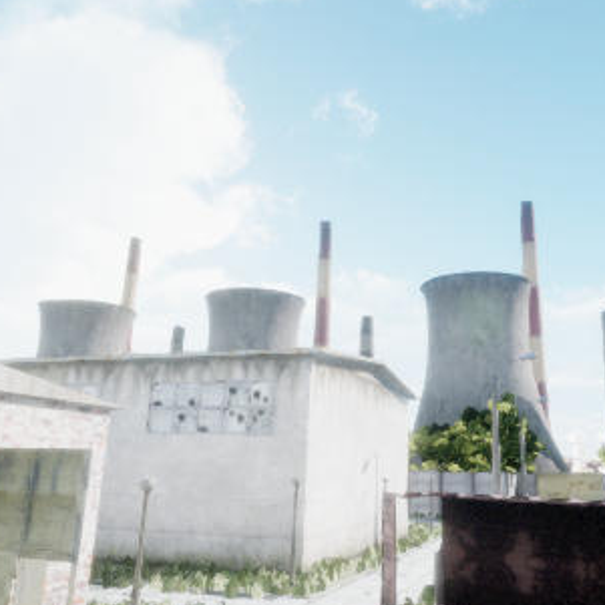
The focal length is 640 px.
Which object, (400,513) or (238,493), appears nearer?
(238,493)

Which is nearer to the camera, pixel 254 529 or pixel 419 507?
pixel 254 529

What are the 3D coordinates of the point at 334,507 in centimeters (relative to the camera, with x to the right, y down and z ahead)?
(147, 833, 2640)

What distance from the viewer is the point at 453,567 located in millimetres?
17544

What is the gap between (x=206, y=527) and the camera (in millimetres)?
24818

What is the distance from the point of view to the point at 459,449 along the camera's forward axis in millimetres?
55869

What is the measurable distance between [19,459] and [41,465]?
56 cm

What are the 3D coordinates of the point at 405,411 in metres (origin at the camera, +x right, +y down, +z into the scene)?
(6.38, 6.54, 38.53)

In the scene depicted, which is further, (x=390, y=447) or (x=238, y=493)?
(x=390, y=447)

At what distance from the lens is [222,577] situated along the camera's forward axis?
794 inches

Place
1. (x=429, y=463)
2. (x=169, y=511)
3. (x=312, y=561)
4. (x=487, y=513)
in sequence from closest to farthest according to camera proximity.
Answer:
(x=487, y=513) → (x=312, y=561) → (x=169, y=511) → (x=429, y=463)

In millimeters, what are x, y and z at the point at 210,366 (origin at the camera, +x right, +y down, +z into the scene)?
(-3556, 2585, 26472)

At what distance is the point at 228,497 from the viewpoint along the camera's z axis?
24769mm

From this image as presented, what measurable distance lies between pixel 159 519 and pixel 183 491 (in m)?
1.42

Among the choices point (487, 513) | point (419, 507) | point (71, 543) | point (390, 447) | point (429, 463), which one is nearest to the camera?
point (71, 543)

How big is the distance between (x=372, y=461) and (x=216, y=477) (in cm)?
951

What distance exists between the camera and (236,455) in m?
25.1

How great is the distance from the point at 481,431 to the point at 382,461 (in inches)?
991

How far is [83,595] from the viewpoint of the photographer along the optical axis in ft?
48.8

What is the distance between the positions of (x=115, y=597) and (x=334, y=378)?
38.0 feet

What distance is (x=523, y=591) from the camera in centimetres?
1575

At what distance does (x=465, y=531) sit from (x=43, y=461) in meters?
11.2

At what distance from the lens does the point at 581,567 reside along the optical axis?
1467 cm
